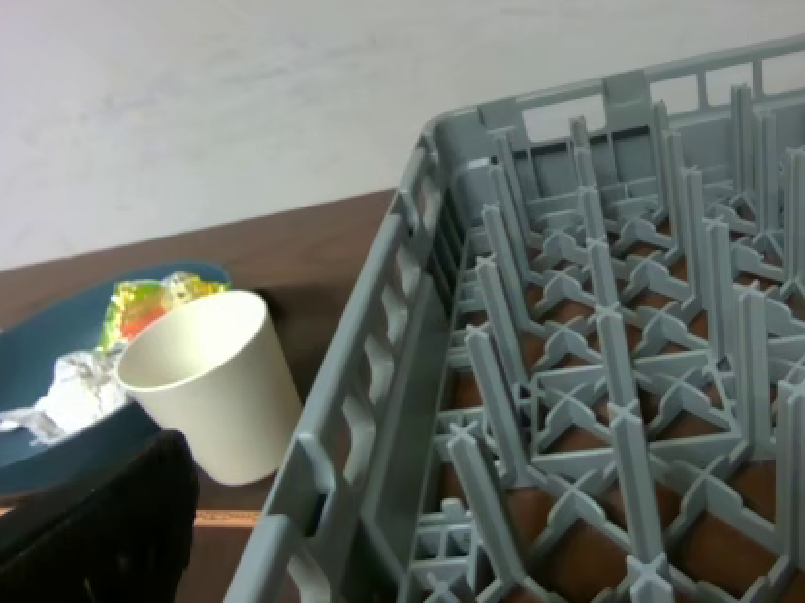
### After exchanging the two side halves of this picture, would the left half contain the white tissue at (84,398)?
No.

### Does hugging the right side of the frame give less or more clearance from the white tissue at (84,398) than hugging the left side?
More.

